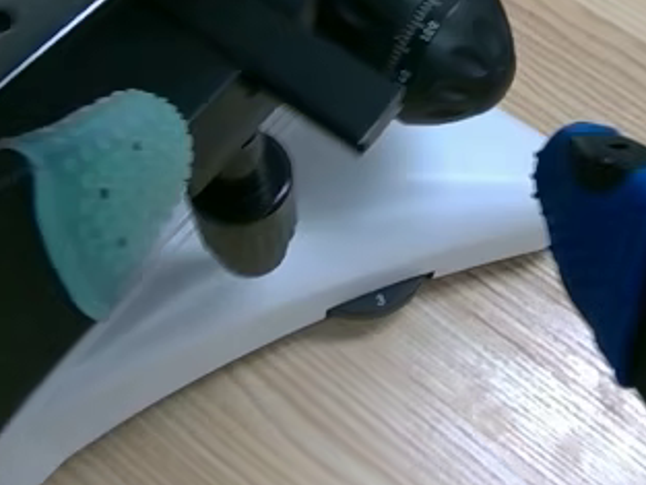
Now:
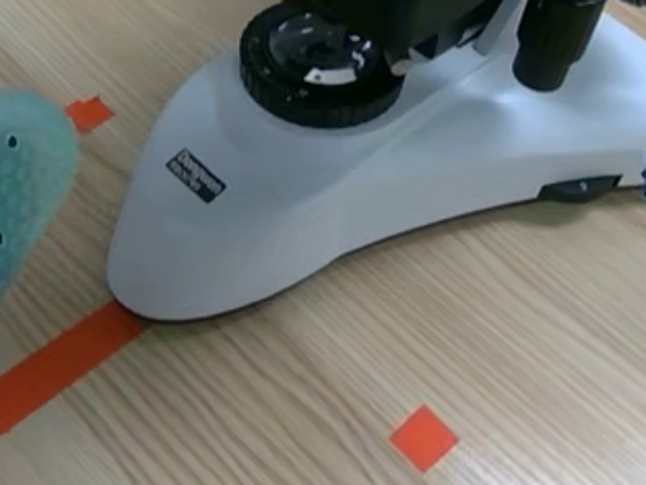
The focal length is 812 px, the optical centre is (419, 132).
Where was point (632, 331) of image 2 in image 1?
[446, 472]
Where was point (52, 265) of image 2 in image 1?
out of view
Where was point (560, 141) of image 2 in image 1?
[327, 272]
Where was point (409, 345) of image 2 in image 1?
out of view
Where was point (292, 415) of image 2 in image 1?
out of view
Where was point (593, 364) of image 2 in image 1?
out of view
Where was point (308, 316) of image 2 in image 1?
out of view
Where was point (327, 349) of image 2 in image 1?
out of view
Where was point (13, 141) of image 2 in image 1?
on the gripper
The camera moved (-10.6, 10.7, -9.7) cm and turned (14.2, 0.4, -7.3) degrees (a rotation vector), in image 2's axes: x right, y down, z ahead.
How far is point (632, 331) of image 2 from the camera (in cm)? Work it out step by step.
Match in image 1: (446, 472)
Lens distortion: small
With the camera's turn undone = (446, 472) rotated by (-14.2, -0.4, 7.3) degrees = (380, 742)
Shift in y = 742 - 331 = 411 px
Pixels from centre = 742 - 132 = 610 px
Depth = (focal length * move down - pixels from centre * move ahead) / shift = (812 * 10.7 - 610 * (-9.7)) / 411 = (8688.4 - (-5917)) / 411 = 14605.4 / 411 = 35.5 cm
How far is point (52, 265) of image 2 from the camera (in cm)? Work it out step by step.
Match in image 1: out of view, so can't triangulate
Depth by eye ~ 32.1 cm
